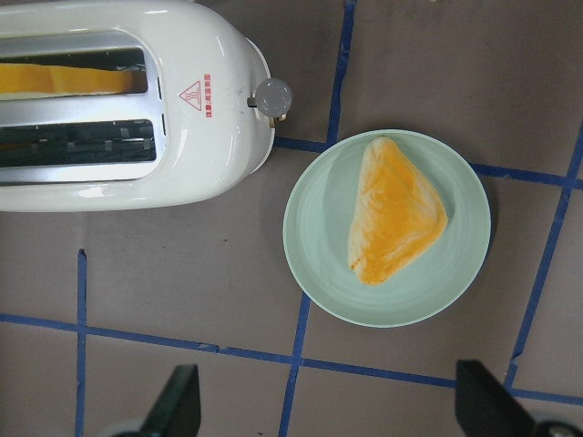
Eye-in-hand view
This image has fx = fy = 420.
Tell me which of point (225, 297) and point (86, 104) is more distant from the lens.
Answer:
Point (225, 297).
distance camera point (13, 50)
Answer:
25.5 centimetres.
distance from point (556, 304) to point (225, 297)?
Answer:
35.1 centimetres.
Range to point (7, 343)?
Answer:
48.3 centimetres.
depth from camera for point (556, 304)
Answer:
44.2 centimetres.
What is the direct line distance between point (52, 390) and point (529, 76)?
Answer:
61.6 centimetres.
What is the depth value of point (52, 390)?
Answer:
49.6 centimetres.
